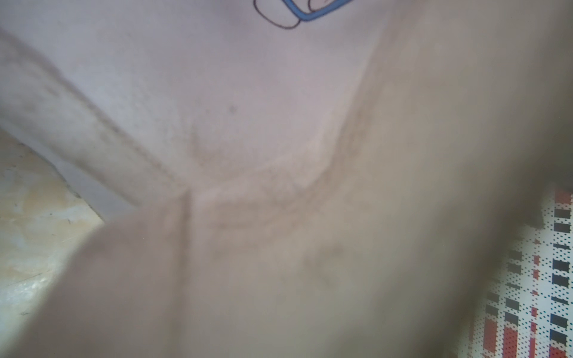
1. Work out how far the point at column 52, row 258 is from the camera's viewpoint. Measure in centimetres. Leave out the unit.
14.7
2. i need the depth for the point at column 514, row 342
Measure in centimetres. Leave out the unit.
45.6
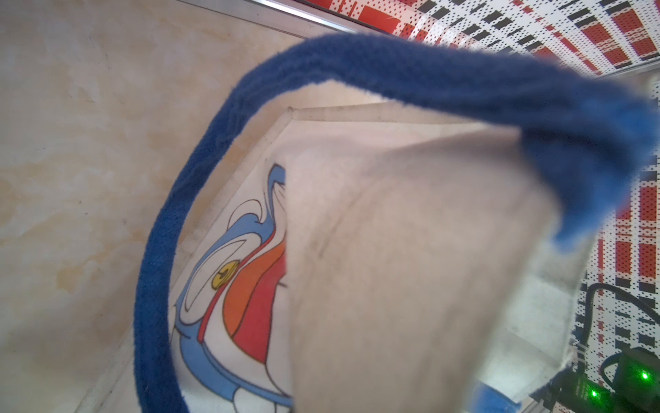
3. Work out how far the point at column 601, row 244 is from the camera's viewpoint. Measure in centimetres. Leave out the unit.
58.1
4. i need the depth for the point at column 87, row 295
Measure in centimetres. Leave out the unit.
19.9
